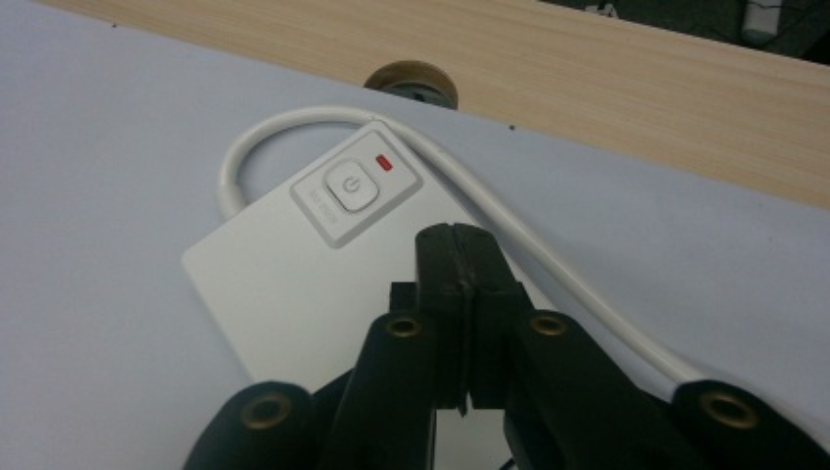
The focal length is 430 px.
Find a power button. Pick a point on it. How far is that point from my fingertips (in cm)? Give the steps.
Where the fingertips would meet: at (447, 259), depth ≈ 11.2 cm
Power button: at (349, 183), depth ≈ 14.4 cm
Forward = object depth - fingertip depth = 14.4 - 11.2 = 3.2 cm
Right of the fingertips ≈ -3.1 cm
Down from the fingertips ≈ -2.4 cm
Straight-line distance = √(forward² + right² + down²) = √(3.2² + (-3.1)² + (-2.4)²) = 5.1 cm
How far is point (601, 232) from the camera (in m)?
0.16
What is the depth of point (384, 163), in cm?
14.6
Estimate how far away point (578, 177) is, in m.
0.17
